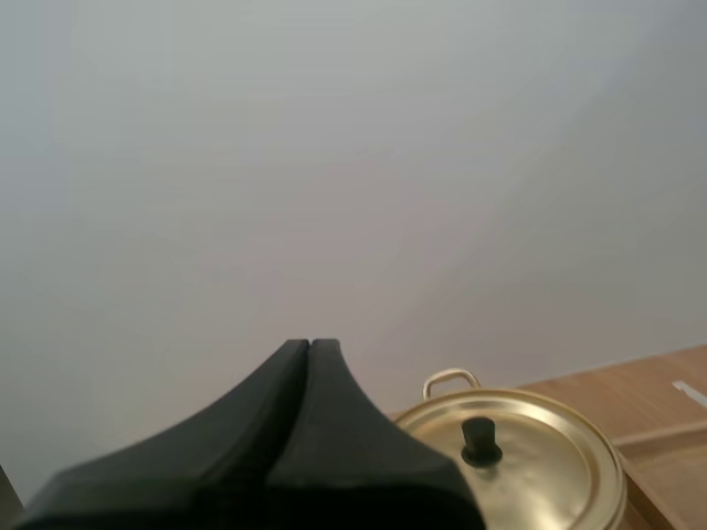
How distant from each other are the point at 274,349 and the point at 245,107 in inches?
10.60

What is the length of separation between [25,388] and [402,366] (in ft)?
1.487

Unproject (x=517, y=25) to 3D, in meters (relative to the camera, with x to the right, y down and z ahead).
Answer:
(0.155, -0.237, 0.423)

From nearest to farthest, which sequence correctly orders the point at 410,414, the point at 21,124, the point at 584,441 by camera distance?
the point at 584,441 → the point at 410,414 → the point at 21,124

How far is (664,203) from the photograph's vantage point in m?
0.470

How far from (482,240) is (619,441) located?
0.747 ft

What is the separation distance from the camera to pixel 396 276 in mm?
485

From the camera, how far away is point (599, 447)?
0.946 feet

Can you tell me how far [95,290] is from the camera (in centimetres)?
48.2

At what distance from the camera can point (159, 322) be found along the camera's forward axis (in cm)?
49.4

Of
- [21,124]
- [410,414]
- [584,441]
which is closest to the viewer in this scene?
[584,441]

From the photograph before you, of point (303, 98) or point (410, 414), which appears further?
point (303, 98)

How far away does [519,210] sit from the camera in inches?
18.46

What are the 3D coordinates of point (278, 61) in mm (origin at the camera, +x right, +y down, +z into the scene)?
(-82, -202, 425)

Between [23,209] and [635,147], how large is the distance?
0.659m

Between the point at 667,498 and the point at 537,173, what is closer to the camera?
the point at 667,498

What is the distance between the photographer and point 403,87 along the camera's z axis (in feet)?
1.429

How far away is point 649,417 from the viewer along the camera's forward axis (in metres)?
0.409

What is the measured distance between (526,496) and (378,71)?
0.387 m

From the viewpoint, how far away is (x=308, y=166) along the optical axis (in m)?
0.453

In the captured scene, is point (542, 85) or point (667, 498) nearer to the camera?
point (667, 498)

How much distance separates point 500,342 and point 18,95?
57.9 centimetres

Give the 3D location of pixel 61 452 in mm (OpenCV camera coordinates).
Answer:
(-377, 237, 534)
